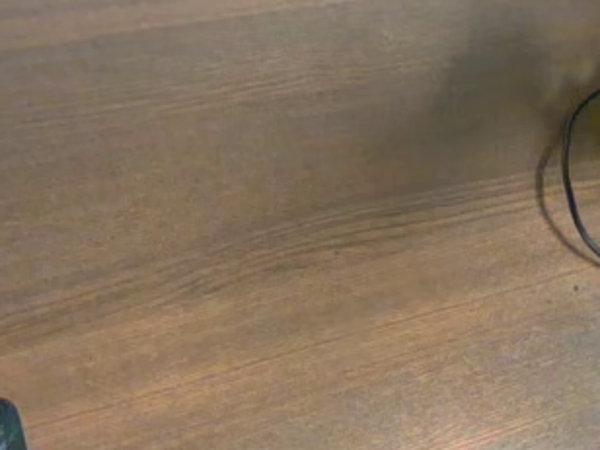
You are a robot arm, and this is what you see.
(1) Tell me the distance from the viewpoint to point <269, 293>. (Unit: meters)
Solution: ~0.491 m
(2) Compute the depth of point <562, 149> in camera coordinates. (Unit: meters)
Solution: ~0.595 m
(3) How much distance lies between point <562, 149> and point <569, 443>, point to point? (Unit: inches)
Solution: ~10.9 in
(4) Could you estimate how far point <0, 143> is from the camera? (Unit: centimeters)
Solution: ~52.6 cm
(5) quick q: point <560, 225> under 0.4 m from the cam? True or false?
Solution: false
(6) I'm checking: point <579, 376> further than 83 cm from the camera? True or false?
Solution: false
